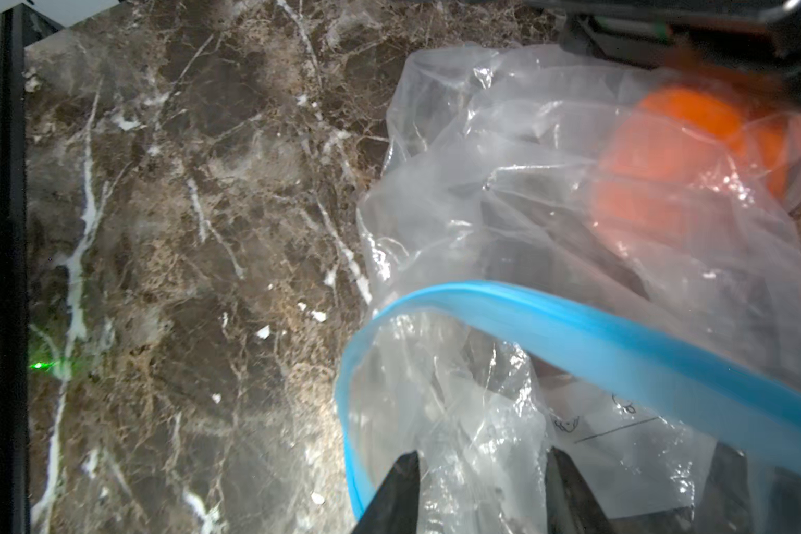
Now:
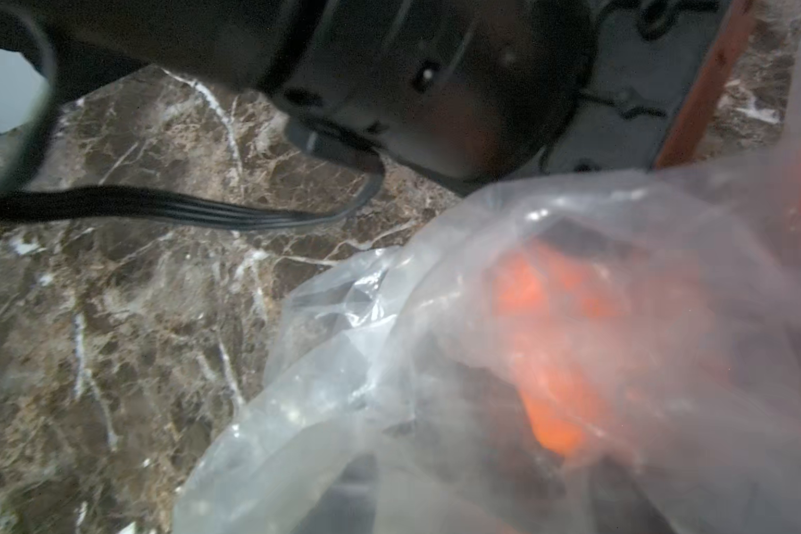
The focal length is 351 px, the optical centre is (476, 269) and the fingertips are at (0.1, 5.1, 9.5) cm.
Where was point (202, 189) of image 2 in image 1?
[282, 78]
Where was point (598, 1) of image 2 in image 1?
out of view
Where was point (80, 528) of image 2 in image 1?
[225, 329]
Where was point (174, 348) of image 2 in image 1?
[279, 206]
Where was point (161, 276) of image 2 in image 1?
[257, 150]
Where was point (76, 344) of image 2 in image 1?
[192, 202]
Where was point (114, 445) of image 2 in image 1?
[241, 274]
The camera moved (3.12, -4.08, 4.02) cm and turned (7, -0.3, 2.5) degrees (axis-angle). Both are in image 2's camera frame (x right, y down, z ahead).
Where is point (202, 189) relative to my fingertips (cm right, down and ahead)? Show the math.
In image 1: (282, 78)
Lens distortion: small
With the camera's turn undone = (282, 78) rotated by (-7, 0.3, -2.5) degrees = (288, 139)
Disparity in x = 288 - 202 = 86 px
Pixels from centre = 288 - 476 = -188 px
Depth = (focal length × move right - pixels from centre × move ahead) / disparity = (351 × 3.12 - (-188) × 4.02) / 86 = (1095.12 - (-755.76)) / 86 = 1850.88 / 86 = 21.5 cm
Right of the camera ≈ -16.8 cm
Down from the camera ≈ -4.7 cm
From the fingertips = (right, down, depth) - fingertips = (-16.8, -4.7, 21.5) - (0.1, 5.1, 9.5) = (-16.9, -9.8, 12.0) cm
Would closing now pinch that exact spot? no
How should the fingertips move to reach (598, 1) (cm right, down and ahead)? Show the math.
In image 1: out of view, so can't triangulate
Depth by eye ≈ 8.1 cm
Right of the camera ≈ 2.8 cm
Down from the camera ≈ -5.8 cm
From the fingertips = (right, down, depth) - fingertips = (2.8, -5.8, 8.1) - (0.1, 5.1, 9.5) = (2.7, -10.9, -1.4) cm
Would closing now pinch that exact spot? no
